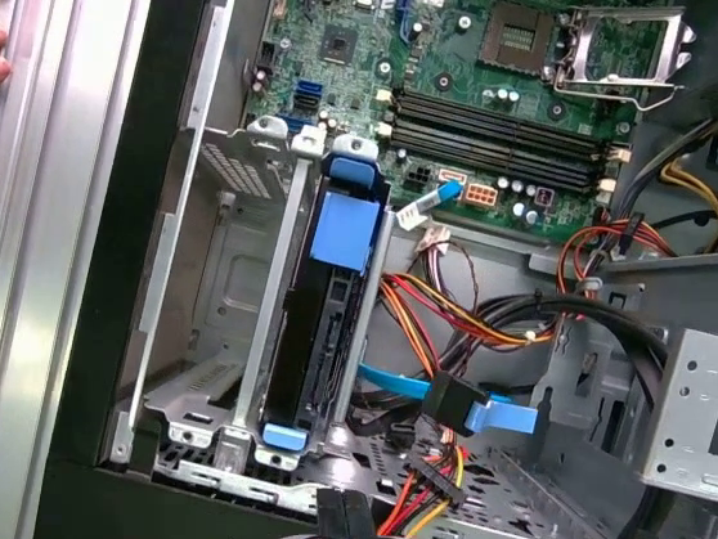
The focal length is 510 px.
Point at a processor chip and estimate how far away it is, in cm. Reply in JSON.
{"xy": [519, 31], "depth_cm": 32.2}
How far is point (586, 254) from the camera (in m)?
0.331
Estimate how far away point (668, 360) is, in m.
0.192
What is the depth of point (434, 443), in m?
0.342
